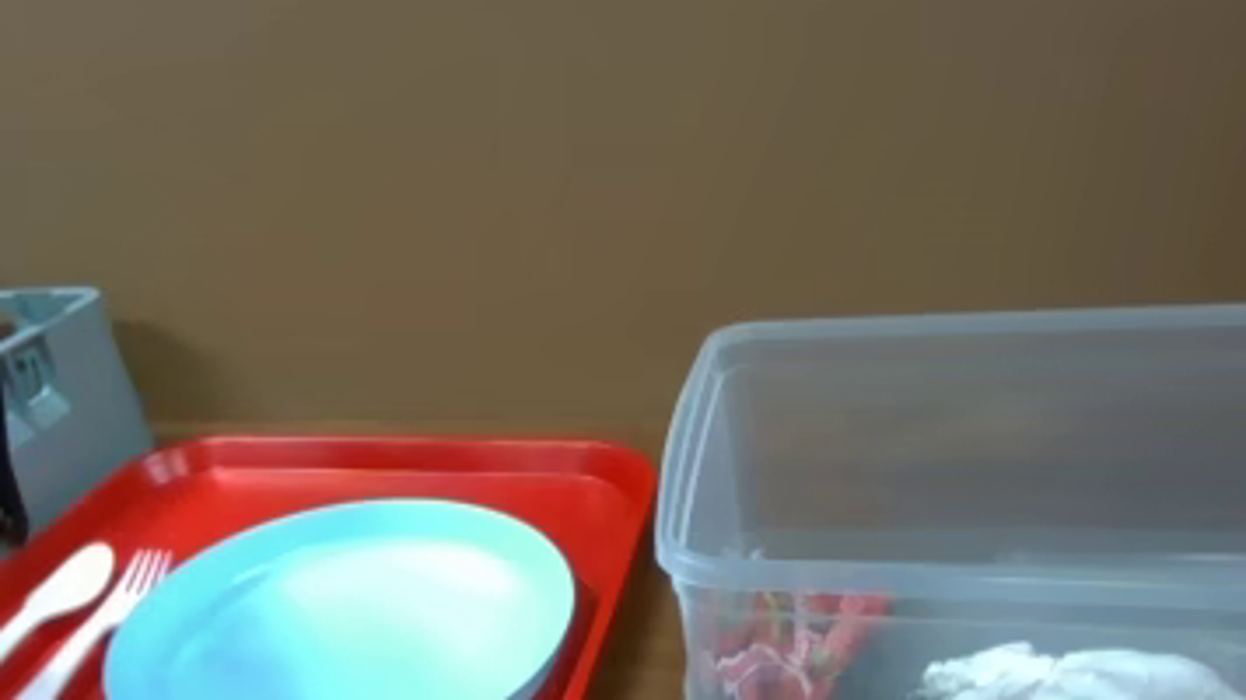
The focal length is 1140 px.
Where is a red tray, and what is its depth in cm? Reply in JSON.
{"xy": [201, 491], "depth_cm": 61.4}
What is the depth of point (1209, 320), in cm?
39.0
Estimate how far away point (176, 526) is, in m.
0.579
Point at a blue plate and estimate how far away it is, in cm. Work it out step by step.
Location: (341, 649)
Endpoints: (113, 645), (558, 645)
Size in pixels = 558 - 113 = 445 px
Real size: about 17.7 cm
Distance = focal length * real size / size in pixels = 1140 * 17.7 / 445 = 45.3 cm
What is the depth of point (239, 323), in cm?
67.7
